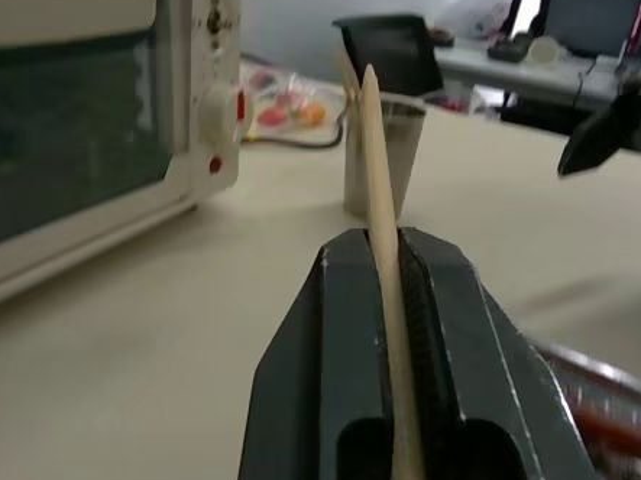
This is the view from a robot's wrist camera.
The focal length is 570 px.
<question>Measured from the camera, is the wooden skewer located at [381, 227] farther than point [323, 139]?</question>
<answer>no</answer>
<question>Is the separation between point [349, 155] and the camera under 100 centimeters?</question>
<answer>yes</answer>
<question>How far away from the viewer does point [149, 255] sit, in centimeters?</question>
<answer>about 37.6 centimeters</answer>
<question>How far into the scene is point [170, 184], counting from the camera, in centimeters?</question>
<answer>about 38.4 centimeters</answer>
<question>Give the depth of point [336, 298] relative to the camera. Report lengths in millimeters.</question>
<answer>about 72 millimeters</answer>
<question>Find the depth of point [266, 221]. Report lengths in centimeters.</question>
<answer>about 44.1 centimeters</answer>
